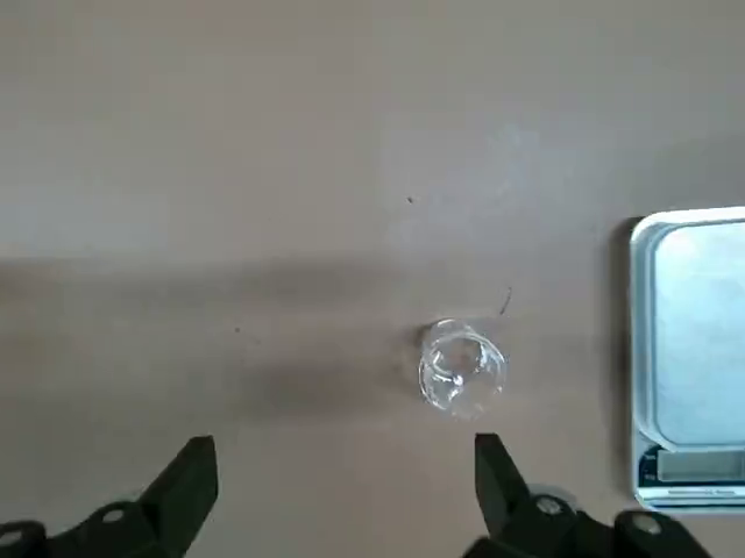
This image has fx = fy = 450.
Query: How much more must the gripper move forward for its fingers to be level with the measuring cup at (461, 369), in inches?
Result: 6.4 in.
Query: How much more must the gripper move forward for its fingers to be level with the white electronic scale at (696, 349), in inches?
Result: 4.9 in.
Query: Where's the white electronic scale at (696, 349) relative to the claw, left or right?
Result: Right.
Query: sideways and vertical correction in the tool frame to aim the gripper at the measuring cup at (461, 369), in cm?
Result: 7.0 cm to the right / 2.7 cm down.
